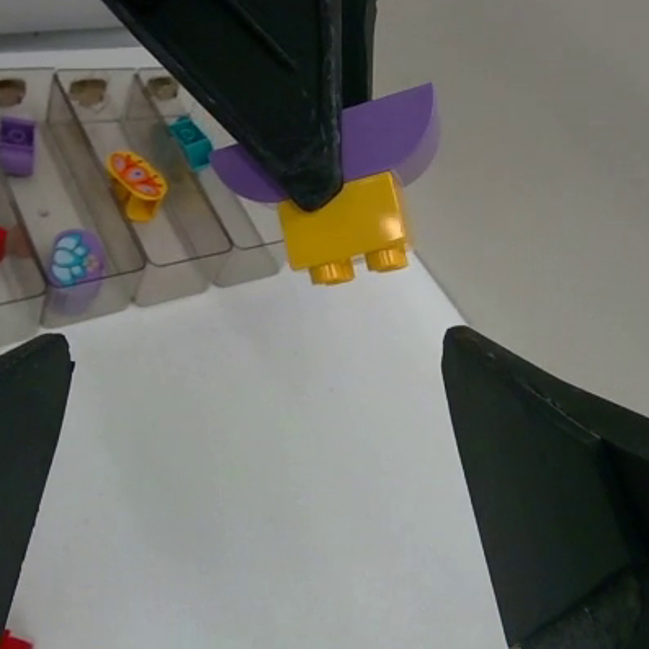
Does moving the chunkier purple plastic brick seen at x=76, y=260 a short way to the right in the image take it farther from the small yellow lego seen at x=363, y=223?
No
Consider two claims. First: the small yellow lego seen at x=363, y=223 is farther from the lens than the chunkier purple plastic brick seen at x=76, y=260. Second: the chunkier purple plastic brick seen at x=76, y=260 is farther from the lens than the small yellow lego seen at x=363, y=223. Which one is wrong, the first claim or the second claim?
The first claim
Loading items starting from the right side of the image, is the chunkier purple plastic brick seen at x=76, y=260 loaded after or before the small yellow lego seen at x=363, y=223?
After
